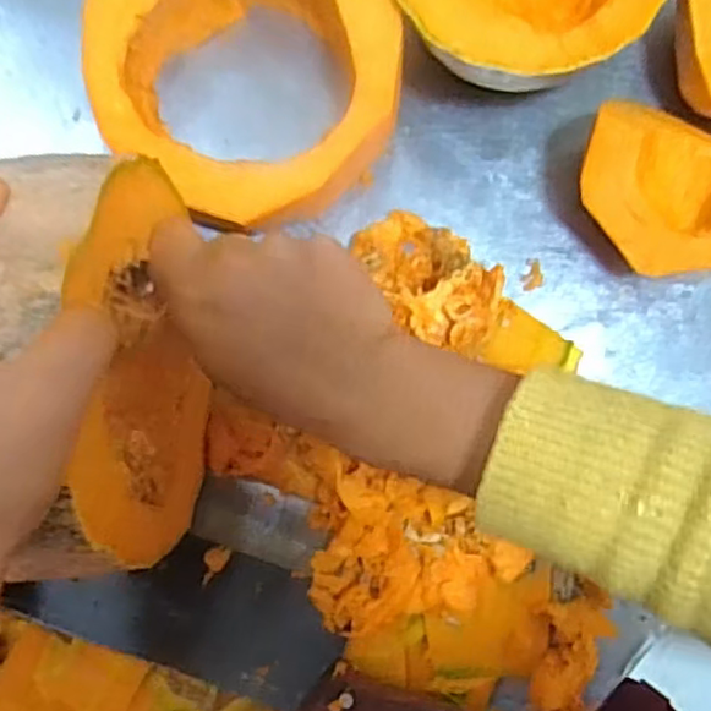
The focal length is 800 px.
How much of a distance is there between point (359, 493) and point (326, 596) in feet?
0.191

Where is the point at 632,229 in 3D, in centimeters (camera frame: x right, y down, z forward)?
(14.2, -6.4, 40.7)

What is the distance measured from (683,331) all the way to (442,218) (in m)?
0.152

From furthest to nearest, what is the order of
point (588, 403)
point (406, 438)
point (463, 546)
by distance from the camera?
point (463, 546) → point (406, 438) → point (588, 403)

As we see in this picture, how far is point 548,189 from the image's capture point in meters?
0.456

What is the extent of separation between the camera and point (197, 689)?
404 millimetres

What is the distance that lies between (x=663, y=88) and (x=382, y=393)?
0.276 m

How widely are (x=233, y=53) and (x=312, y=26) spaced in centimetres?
4.7

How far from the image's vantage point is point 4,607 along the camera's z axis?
1.340 feet

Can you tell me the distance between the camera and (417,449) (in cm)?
29.7

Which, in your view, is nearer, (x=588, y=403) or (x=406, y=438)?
(x=588, y=403)

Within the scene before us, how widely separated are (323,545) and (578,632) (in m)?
0.142

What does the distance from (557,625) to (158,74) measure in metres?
0.369

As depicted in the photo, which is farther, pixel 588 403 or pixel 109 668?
pixel 109 668

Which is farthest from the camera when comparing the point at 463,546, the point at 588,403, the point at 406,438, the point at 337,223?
the point at 337,223

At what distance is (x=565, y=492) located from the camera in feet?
0.835

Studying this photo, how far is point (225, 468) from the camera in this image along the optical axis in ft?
1.369

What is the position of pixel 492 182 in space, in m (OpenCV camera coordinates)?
(0.079, -0.097, 0.460)

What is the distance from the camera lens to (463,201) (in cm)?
46.1

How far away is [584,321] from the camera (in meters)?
0.446

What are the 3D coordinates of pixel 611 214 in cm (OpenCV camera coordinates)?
(13.2, -7.2, 40.9)

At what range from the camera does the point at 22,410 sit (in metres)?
0.249

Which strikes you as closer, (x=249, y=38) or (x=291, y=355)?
(x=291, y=355)
